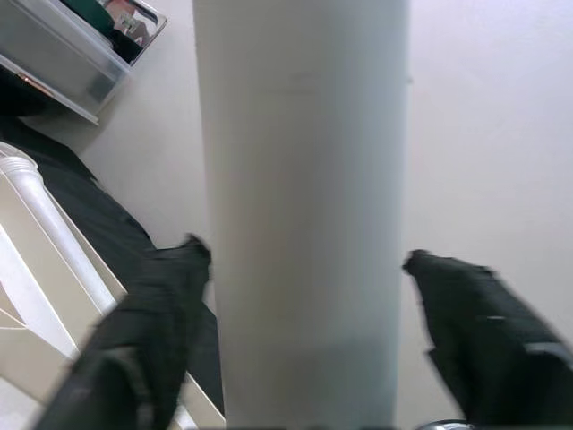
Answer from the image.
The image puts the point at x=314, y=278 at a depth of 7.8 cm.
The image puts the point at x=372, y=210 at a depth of 7.9 cm.
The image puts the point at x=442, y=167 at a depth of 58.8 cm.
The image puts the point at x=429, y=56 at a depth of 62.8 cm.
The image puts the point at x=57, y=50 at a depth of 69.3 cm.
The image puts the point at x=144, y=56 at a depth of 84.4 cm.
